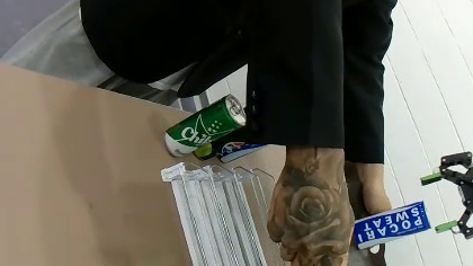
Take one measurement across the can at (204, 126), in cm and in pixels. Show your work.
Real span ≈ 4.7 cm
Edge pixels: (197, 113), (212, 141)
Apparent span = √((212 - 197)² + (141 - 113)²) = 32 px
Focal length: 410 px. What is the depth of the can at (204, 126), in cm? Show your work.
Distance = focal length · real span / apparent span = 410 · 4.7 / 32 = 60.2 cm
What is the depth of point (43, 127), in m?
0.41
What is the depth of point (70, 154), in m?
0.44
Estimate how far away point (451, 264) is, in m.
1.93
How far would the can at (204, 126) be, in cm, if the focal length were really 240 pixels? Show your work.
Distance = focal length · real span / apparent span = 240 · 4.7 / 32 = 35.2 cm
